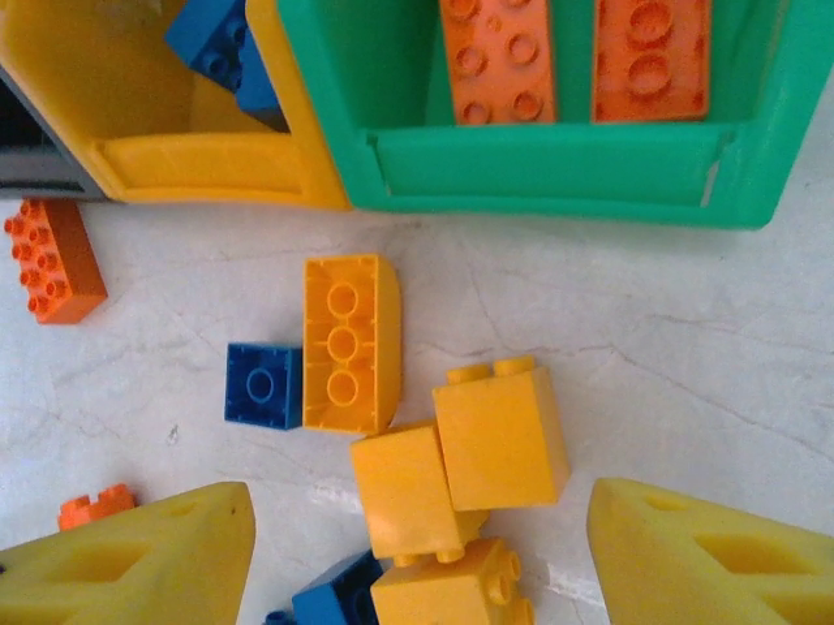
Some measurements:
Rotate the picture so its left edge becomes the top. Is the small blue brick at column 262, row 371 now above or below the orange oblong brick at column 499, row 55?
=> above
Suppose a fan blew on the small blue brick at column 262, row 371 from the side that faces the centre of the picture. Which way would it get pushed, right or left?
=> left
In a y-up frame laid over the photo, is the y component of the offset vector from the orange oblong brick at column 499, row 55 toward the small blue brick at column 262, row 371 positive or negative?
=> negative
After applying np.flipud to the image, which would appear lower, the orange oblong brick at column 499, row 55 or the yellow lego at column 499, row 423?
=> the orange oblong brick
